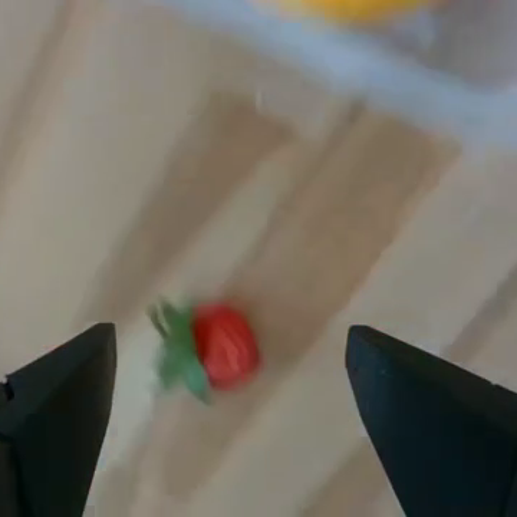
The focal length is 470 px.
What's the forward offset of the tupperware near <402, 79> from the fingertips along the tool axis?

Estimated 3.0 inches.

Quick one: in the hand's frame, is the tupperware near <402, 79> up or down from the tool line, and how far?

It's 2.4 inches up.

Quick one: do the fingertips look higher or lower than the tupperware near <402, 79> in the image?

In the image, the fingertips appear lower than the tupperware near <402, 79>.

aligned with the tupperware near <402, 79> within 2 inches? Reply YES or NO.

NO

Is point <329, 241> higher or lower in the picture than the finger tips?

In the picture, point <329, 241> appears higher than the finger tips.

